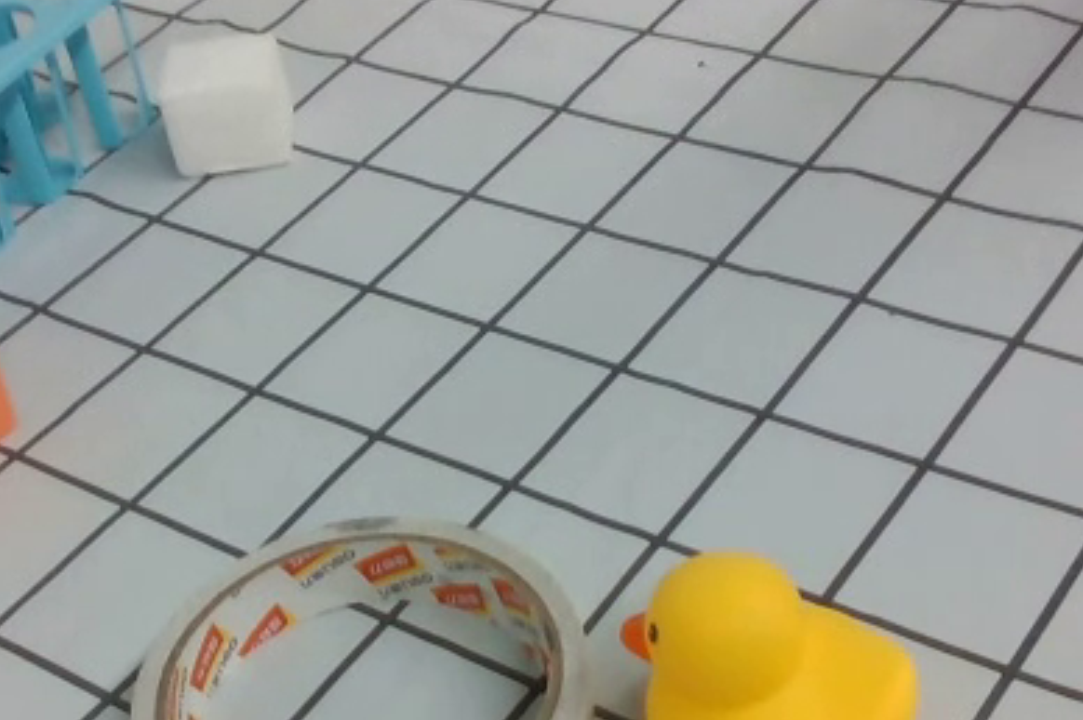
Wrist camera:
Trimming the image from the top edge downward, which of the white cube at pixel (221, 87) or the yellow duck stays visible longer?
the yellow duck
If the white cube at pixel (221, 87) started tipping sideways toward the yellow duck, which side of the white cube at pixel (221, 87), left or right as the camera sees it, would need a brace?
right
If the white cube at pixel (221, 87) got shoved toward the yellow duck, would it move to the right from the camera's view?
yes
Pulled directly away from the camera, would the yellow duck lead the way ahead of the white cube at pixel (221, 87)?
no
If the white cube at pixel (221, 87) is ranked as more distant from the camera than the yellow duck, is that ranking correct or wrong?
correct
If the screen darkens row by row starting at the top, which of the yellow duck or the white cube at pixel (221, 87) goes dark first?
the white cube
